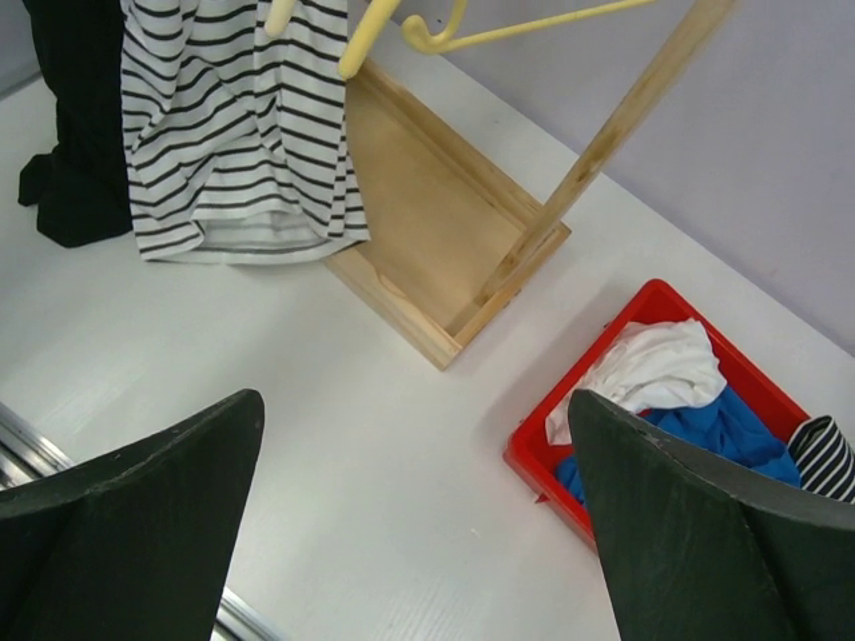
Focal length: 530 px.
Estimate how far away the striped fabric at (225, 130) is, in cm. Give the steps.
Real span ≈ 21.6 cm
Edge pixels: (123, 134), (345, 126)
Apparent span = √((345 - 123)² + (134 - 126)²) = 222 px
Depth = focal length · real span / apparent span = 530 · 21.6 / 222 = 51.6 cm
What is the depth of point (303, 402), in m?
0.544
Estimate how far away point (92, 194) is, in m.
0.538
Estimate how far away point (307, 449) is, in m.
0.527
